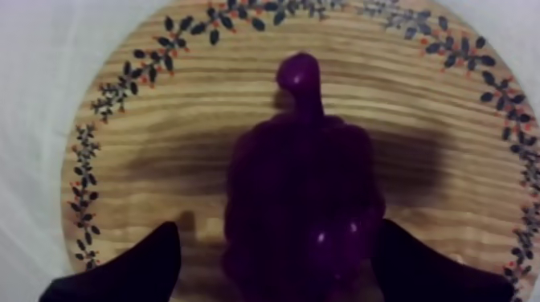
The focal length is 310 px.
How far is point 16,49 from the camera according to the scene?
0.593 feet

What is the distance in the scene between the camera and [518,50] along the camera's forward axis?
122 mm

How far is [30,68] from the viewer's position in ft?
0.60

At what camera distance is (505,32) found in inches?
4.82

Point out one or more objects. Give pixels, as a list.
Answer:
- grapes (300, 193)
- board (161, 120)

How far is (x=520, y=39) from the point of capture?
12.1 cm
